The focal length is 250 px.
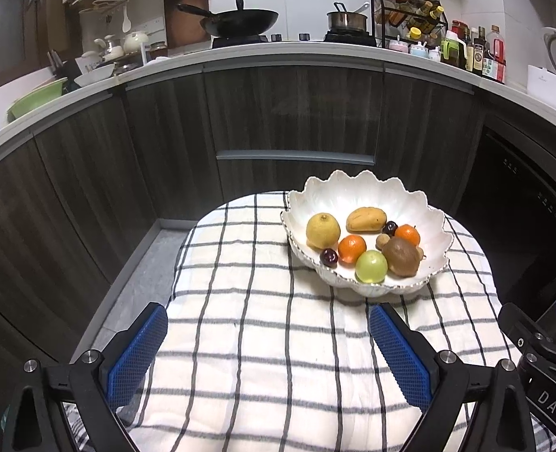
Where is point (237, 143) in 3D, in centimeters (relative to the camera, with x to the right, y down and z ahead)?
(-14.6, -30.3, 87.5)

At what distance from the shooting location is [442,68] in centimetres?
54.8

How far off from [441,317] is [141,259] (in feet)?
3.856

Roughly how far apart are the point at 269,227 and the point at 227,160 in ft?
1.794

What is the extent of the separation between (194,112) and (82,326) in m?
0.892

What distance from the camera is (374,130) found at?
2.511 feet

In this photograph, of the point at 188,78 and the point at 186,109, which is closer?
the point at 188,78

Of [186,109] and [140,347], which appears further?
[186,109]

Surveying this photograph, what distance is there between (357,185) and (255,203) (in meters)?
0.219

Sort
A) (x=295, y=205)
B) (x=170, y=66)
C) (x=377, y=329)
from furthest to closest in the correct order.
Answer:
(x=170, y=66)
(x=295, y=205)
(x=377, y=329)

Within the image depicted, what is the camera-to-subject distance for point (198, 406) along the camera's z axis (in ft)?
0.719

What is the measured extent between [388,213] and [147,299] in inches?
36.77

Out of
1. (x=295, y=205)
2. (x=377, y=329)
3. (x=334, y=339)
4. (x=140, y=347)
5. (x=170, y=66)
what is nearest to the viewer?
(x=140, y=347)

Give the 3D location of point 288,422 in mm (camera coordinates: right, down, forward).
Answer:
(14, 212, 208)

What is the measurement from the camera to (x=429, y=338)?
0.891ft

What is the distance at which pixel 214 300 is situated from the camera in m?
0.343

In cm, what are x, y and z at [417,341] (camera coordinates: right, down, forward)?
(5.2, 4.2, 7.4)

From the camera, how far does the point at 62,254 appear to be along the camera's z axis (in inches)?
22.64

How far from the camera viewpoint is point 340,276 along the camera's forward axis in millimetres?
291

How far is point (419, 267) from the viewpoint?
35.1 cm

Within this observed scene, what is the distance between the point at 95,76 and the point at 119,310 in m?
0.981

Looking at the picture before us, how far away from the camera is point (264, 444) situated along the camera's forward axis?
0.186 meters

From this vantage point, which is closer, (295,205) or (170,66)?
(295,205)
